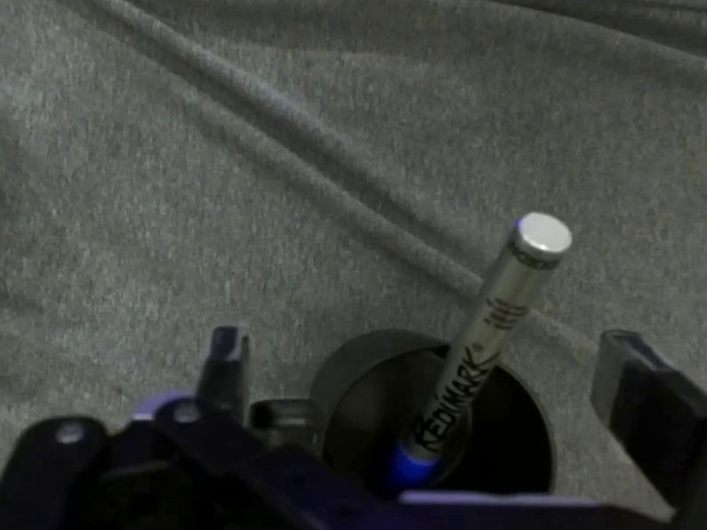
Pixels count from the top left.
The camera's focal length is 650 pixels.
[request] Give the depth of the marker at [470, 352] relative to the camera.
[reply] 233 mm from the camera.
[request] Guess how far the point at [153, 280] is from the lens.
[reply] Approximately 331 mm.
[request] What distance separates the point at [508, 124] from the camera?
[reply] It's roughly 354 mm from the lens.
